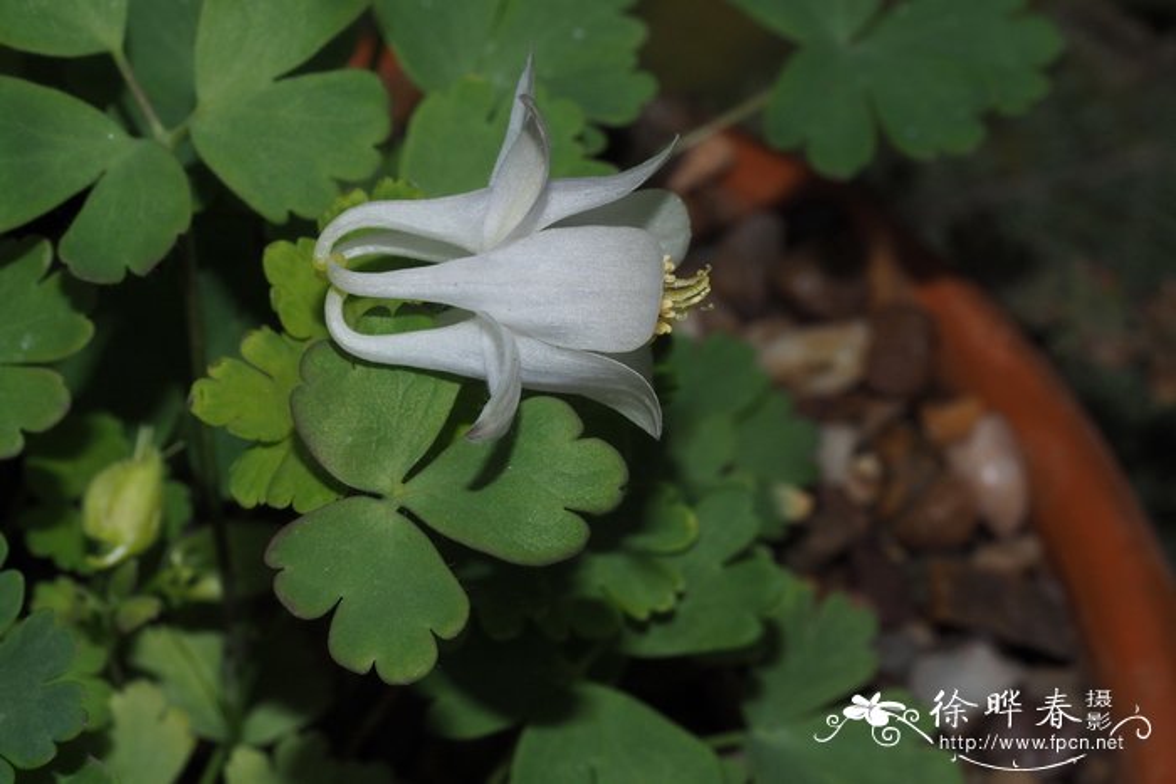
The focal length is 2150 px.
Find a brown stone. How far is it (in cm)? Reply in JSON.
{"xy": [1000, 606], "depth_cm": 37.2}
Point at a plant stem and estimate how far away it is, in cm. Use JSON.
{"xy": [210, 472], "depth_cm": 29.1}
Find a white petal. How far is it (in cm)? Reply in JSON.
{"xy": [543, 287], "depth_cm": 23.5}
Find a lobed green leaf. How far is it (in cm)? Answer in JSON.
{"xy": [521, 487], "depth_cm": 24.5}
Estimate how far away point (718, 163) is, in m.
0.428
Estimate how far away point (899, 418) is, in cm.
40.5
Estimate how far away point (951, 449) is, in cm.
39.6
